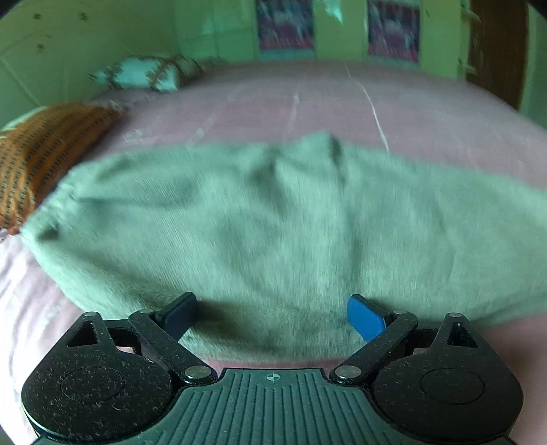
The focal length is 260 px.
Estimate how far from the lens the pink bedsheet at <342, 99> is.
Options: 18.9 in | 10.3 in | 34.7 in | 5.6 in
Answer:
18.9 in
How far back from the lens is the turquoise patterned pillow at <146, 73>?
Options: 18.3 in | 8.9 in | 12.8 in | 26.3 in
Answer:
26.3 in
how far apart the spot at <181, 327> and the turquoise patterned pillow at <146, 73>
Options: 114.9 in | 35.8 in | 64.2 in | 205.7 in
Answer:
35.8 in
